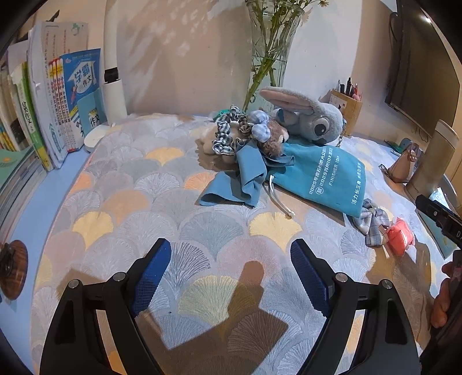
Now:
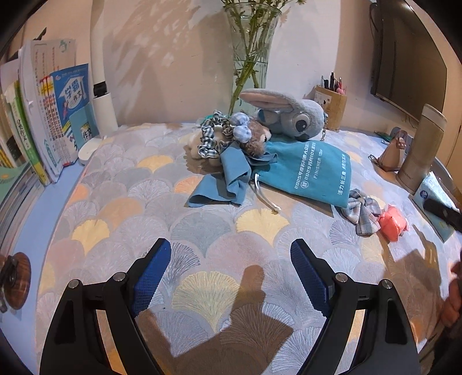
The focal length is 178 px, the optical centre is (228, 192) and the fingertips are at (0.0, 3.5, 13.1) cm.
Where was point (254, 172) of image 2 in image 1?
[269, 173]
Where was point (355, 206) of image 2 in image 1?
[367, 217]
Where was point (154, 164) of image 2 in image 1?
[163, 156]
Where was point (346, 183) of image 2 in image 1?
[360, 193]
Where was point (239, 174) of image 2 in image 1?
[255, 175]
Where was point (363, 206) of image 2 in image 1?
[374, 217]
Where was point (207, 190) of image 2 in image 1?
[220, 189]
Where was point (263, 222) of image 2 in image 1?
[276, 227]
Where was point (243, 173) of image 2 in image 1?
[259, 174]
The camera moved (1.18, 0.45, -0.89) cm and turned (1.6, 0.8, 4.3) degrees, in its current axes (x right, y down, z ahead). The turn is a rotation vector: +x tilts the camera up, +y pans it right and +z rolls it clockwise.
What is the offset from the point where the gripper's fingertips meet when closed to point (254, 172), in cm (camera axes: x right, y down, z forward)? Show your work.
In image 1: (269, 173)
Lens distortion: small
Without the rotation = (269, 173) rotated by (-1.6, -0.8, -4.3) degrees = (265, 175)
Parallax in x = 265 − 254 = 11 px
Pixels from centre = 265 − 228 = 37 px
Depth = (focal length × move right − pixels from centre × move ahead) / parallax = (178 × 1.18 − 37 × (-0.89)) / 11 = (210.04 − (-32.93)) / 11 = 242.97 / 11 = 22.1 cm
Right of the camera = (x − centre x) × depth / focal length = (254 − 228) × 22.1 / 178 = 3.2 cm
Down from the camera = (y − centre y) × depth / focal length = (172 − 192) × 22.1 / 178 = -2.5 cm
From the fingertips = (right, down, depth) − fingertips = (3.2, -2.5, 22.1) − (0.0, 3.5, 13.1) = (3.2, -6.0, 9.0) cm
Would the fingertips close on that exact spot? no
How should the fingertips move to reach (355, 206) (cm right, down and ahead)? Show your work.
In image 1: (367, 217)
Lens distortion: too large to triangulate
Depth by eye ≈ 17.7 cm
Right of the camera ≈ 15.5 cm
Down from the camera ≈ 1.8 cm
From the fingertips = (right, down, depth) − fingertips = (15.5, 1.8, 17.7) − (0.0, 3.5, 13.1) = (15.5, -1.7, 4.6) cm
Would the fingertips close on that exact spot? no
